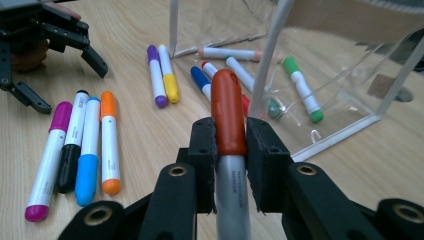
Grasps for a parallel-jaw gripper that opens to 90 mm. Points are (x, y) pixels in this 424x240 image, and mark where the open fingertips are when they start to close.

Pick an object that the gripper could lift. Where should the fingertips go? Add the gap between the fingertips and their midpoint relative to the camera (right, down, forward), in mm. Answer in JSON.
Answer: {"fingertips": [[39, 149], [129, 135]], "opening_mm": 88, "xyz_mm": [-132, 23, 228]}

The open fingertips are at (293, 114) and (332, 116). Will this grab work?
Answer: No

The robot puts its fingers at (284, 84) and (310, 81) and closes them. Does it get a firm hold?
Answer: Yes

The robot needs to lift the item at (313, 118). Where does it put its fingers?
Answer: [[287, 86], [313, 87]]

